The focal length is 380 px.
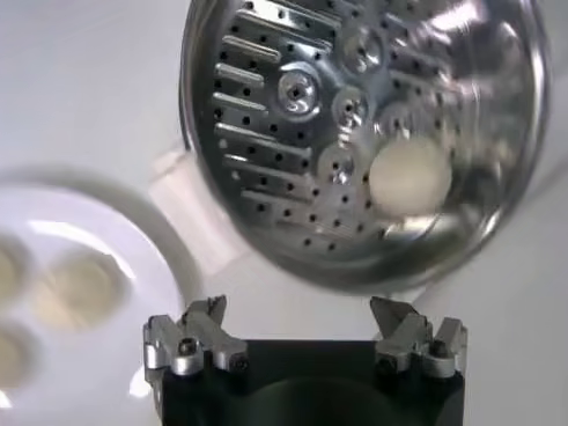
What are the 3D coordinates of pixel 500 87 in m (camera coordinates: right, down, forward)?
(0.198, -0.115, 0.351)

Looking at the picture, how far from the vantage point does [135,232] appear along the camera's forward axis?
0.420 meters

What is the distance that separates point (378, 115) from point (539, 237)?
1.481 ft

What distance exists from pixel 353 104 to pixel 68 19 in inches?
12.48

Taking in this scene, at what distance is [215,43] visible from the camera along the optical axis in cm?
30.6

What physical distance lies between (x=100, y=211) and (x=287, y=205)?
0.695ft

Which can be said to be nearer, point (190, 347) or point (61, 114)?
point (190, 347)

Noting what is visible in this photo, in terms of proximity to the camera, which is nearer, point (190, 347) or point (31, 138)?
point (190, 347)

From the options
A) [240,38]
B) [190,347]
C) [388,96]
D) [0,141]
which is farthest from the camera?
[0,141]

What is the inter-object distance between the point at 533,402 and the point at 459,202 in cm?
53.8

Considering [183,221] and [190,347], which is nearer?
[190,347]

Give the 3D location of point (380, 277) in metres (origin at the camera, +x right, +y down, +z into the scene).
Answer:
(0.076, 0.051, 0.303)

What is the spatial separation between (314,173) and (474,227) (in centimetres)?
14.2

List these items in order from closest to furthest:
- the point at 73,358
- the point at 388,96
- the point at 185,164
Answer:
the point at 185,164, the point at 388,96, the point at 73,358

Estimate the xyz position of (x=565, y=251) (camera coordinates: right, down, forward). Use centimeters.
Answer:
(47.8, 6.6, 64.8)

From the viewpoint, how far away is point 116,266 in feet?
1.418

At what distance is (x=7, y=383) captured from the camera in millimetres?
407

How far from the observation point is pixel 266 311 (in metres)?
0.498

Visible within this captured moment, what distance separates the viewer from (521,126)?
0.332 m

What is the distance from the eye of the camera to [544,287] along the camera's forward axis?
641mm

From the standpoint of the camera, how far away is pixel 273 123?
329mm

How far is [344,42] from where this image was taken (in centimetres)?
33.6

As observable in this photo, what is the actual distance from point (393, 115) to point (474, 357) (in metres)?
0.456
